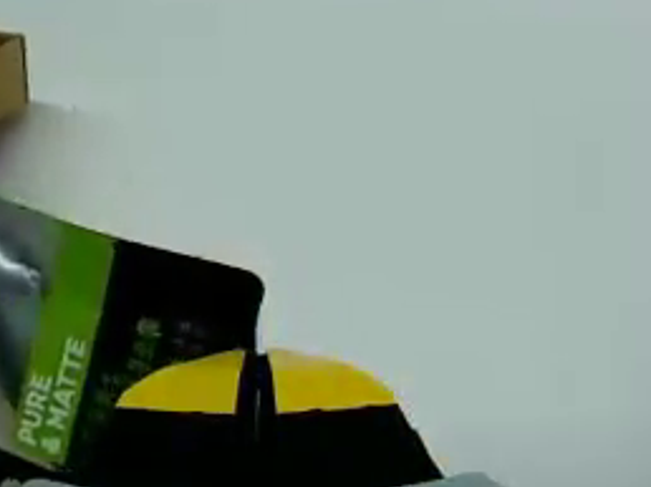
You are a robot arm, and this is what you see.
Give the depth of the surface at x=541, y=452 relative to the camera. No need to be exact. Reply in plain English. It's roughly 18cm from the lens.
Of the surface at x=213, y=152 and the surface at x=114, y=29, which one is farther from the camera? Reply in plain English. The more distant is the surface at x=114, y=29.
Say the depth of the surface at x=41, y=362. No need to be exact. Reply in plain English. Maybe 14cm.
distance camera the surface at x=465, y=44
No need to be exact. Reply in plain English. 28cm or so.
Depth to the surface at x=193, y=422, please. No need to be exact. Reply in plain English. About 8cm.
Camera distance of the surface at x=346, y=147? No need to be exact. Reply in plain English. Somewhere near 25cm.
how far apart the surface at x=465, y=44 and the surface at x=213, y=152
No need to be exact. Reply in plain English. The distance is about 15cm.
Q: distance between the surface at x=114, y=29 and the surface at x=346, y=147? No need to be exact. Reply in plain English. Around 17cm, point to point.
